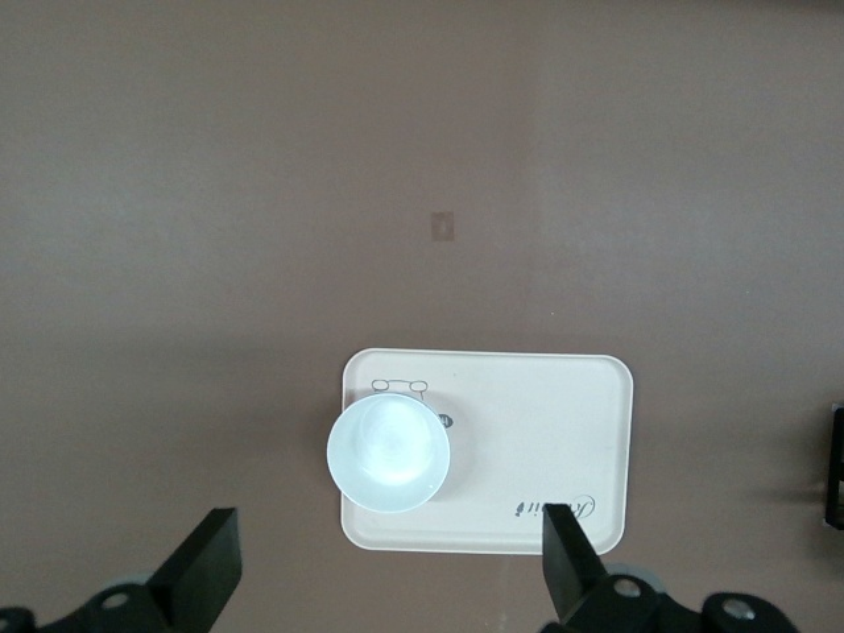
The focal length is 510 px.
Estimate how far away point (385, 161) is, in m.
0.530
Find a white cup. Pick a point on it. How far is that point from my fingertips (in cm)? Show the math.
Where the fingertips would meet: at (394, 515), depth ≈ 16.4 cm
White cup: at (388, 441), depth ≈ 53.3 cm
Ahead = object depth - fingertip depth = 53.3 - 16.4 = 36.9 cm
Right of the fingertips ≈ -2.9 cm
Down from the fingertips ≈ 6.2 cm
Distance = sqrt(ahead^2 + right^2 + down^2) = sqrt(36.9^2 + (-2.9)^2 + 6.2^2) = 37.5 cm
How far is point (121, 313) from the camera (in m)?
0.543
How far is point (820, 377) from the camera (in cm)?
54.4
